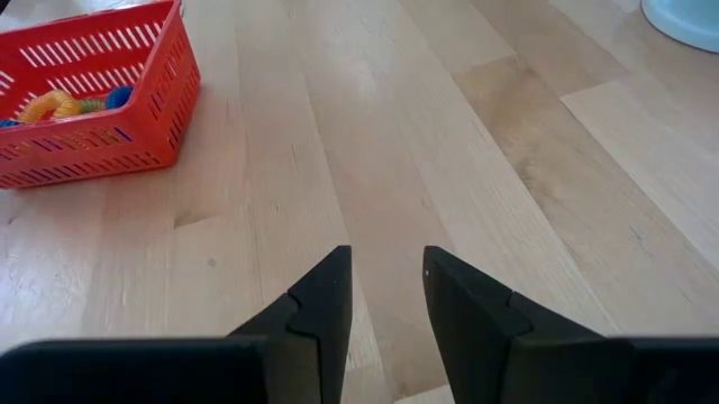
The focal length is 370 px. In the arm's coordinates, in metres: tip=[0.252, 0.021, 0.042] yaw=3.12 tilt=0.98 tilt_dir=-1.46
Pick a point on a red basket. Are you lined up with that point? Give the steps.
Red basket: at (83, 55)
Spot straight below the gripper: (409, 322)
Gap right in the picture ≈ -0.218 m
Gap up in the picture ≈ 0.189 m
Picture right, in the arm's axes = (cos(yaw), sin(yaw)) = (cos(3.12), sin(3.12)) = (-1.000, 0.022)
Picture up, in the arm's axes = (-sin(yaw), cos(yaw)) = (-0.022, -1.000)
Move = gap right · picture right + gap up · picture up = -0.218 · (-1.000, 0.022) + 0.189 · (-0.022, -1.000) = (0.214, -0.194) m
Goal = tip + move = (0.252, 0.021) + (0.214, -0.194) = (0.466, -0.173) m
Length of the move = √(0.214² + (-0.194)²) = 0.289 m
Lined up (within 0.02 m)? 0.289 ≥ 0.02, so no
